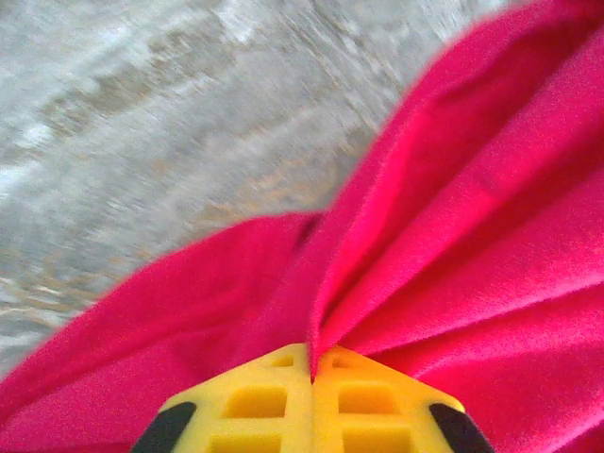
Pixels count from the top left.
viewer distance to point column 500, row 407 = 11.3 cm
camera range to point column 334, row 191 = 20.9 cm
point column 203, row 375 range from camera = 14.6 cm
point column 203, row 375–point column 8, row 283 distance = 10.3 cm
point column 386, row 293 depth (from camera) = 9.2 cm
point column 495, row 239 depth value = 9.4 cm
